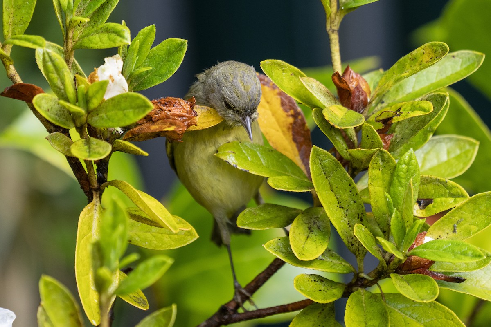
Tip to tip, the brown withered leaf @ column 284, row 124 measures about 45 mm.
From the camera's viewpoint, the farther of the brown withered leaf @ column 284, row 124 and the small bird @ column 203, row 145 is the small bird.
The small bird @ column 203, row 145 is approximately 45 mm in width.
